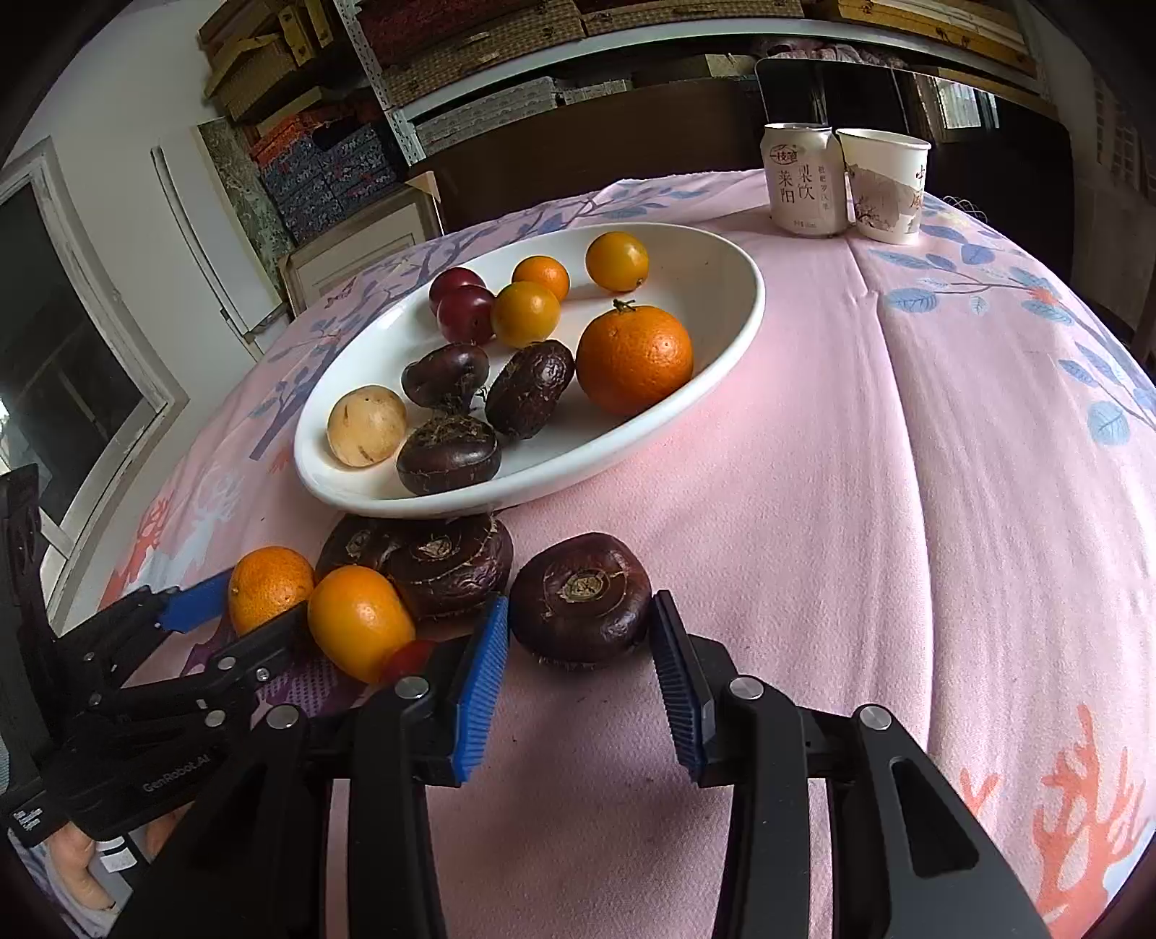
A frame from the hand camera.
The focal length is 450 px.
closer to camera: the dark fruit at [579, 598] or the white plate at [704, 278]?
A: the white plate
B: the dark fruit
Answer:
B
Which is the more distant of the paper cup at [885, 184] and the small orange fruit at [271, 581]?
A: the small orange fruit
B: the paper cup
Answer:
B
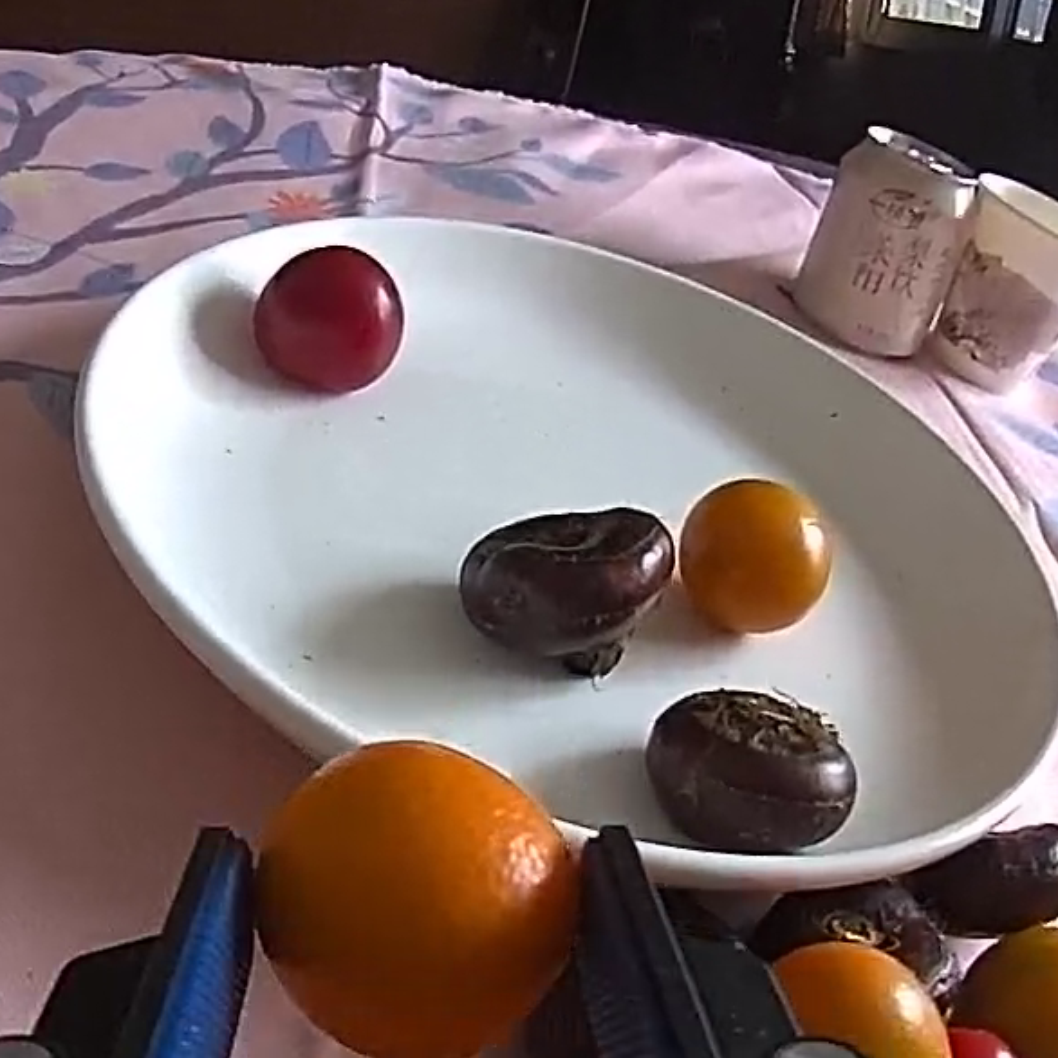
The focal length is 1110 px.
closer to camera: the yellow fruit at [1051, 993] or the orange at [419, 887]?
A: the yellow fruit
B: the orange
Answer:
B
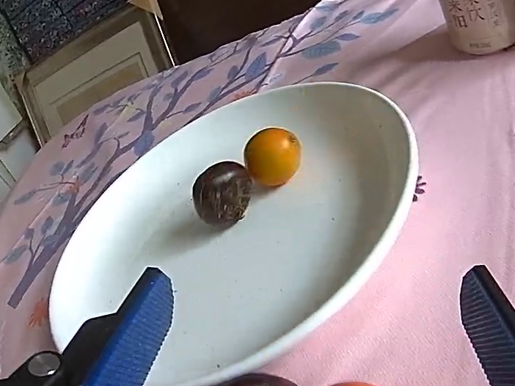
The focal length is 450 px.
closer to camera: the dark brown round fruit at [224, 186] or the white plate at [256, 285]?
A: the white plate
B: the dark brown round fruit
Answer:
A
